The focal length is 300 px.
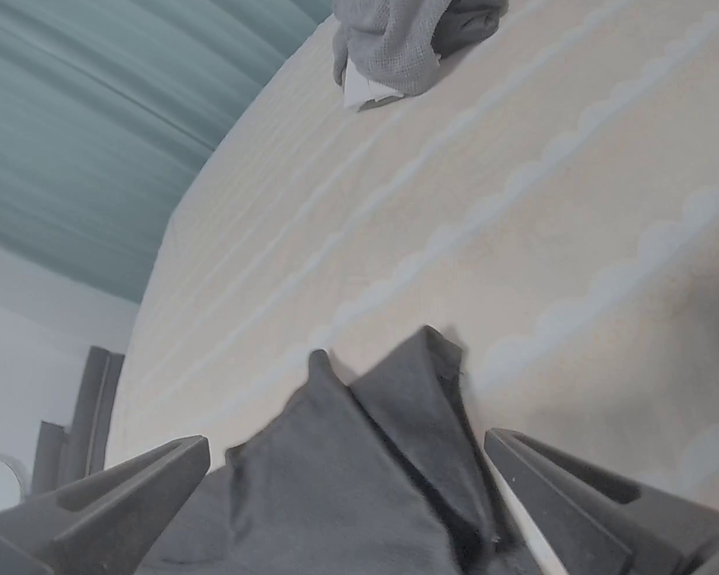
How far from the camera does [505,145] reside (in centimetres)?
16.9

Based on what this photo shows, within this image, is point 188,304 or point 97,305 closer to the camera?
point 188,304

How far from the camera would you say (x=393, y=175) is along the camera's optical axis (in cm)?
23.1

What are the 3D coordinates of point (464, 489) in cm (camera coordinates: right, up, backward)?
(4.8, -8.9, -11.6)

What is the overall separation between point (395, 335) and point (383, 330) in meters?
0.010

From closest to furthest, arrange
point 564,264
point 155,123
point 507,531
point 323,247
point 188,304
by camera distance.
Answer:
point 507,531 → point 564,264 → point 323,247 → point 188,304 → point 155,123

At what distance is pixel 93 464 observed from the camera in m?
1.363

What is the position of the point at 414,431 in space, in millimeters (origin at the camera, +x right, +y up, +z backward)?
(28, -71, -140)

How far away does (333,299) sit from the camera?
0.226 m

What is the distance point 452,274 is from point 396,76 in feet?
0.618

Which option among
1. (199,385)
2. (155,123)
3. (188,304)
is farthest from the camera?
(155,123)

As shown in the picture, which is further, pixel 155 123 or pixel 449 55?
pixel 155 123

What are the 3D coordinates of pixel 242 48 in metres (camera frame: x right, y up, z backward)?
(-0.486, 1.025, -1.022)

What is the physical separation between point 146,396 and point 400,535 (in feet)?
2.074

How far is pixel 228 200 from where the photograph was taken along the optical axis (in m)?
0.588

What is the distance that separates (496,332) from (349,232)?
0.477ft

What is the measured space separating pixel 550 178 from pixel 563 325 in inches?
3.14

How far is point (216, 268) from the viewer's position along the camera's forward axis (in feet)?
1.543

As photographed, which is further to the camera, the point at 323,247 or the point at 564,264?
the point at 323,247

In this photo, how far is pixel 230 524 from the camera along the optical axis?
196mm

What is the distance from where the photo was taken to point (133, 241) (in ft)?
5.591

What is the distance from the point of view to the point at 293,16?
969 millimetres

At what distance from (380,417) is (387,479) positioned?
0.032 metres
